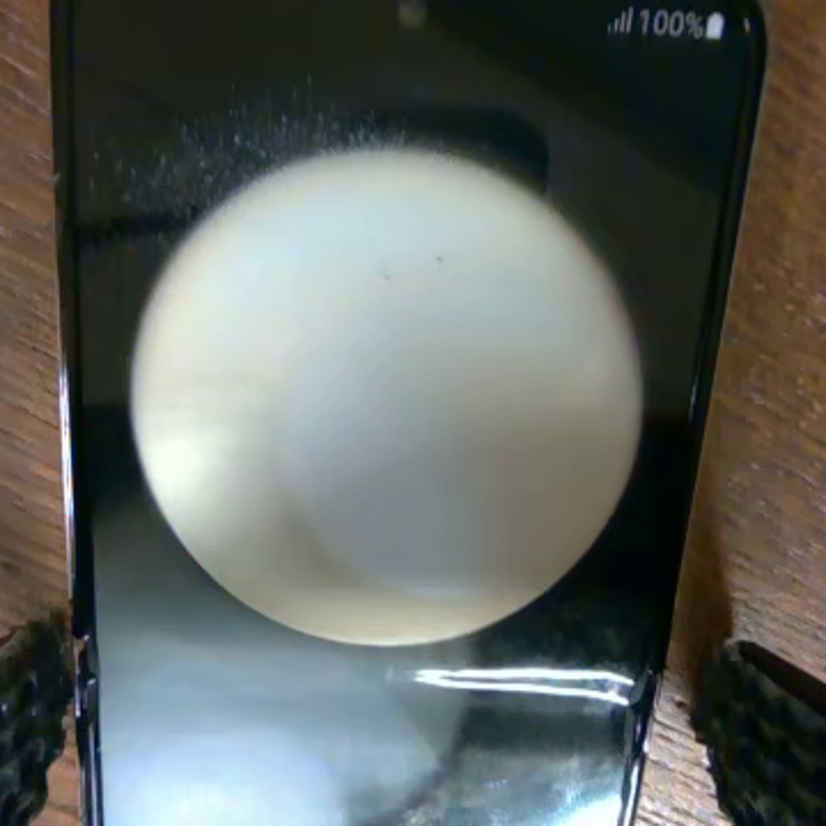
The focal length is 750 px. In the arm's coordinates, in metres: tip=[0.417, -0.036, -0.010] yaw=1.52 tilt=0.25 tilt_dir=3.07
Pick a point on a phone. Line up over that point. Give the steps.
Phone: at (251, 721)
Where the gripper would land: (392, 678)
Offset right in the picture ≈ -0.018 m
Offset up in the picture ≈ -0.003 m
Picture right, in the arm's axes = (cos(yaw), sin(yaw)) = (cos(1.52), sin(1.52)) = (0.051, 0.999)
Picture up, in the arm's axes = (-sin(yaw), cos(yaw)) = (-0.999, 0.051)
Move = offset right × picture right + offset up × picture up = -0.018 × (0.051, 0.999) + (-0.003) × (-0.999, 0.051) = (0.002, -0.018) m
Target = tip + move = (0.417, -0.036) + (0.002, -0.018) = (0.419, -0.054) m
Distance to move = √(0.002² + (-0.018)²) = 0.018 m
Already lined up (within 0.02 m)? 0.018 < 0.02, so yes
